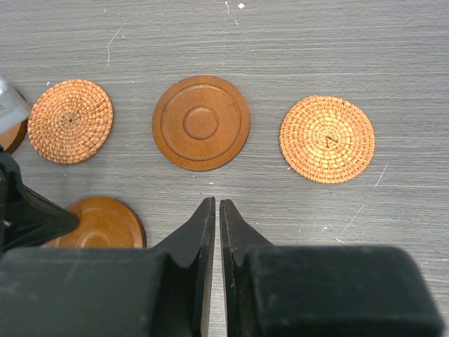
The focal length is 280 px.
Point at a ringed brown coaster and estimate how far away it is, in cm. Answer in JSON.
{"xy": [326, 136], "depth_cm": 29.2}
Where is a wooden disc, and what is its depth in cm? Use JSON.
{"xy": [201, 114], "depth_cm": 31.0}
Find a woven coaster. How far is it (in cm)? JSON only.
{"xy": [72, 116], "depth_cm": 32.6}
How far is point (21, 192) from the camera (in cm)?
21.1
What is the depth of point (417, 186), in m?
0.28
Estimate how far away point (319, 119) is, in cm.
29.6
